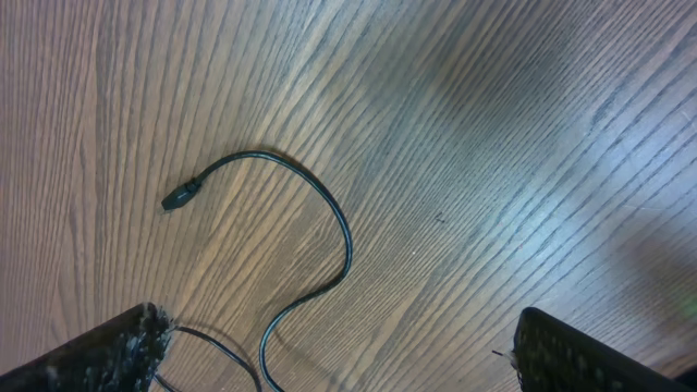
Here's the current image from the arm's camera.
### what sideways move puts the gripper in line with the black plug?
Left 130 millimeters.

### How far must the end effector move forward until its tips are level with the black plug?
181 millimeters.

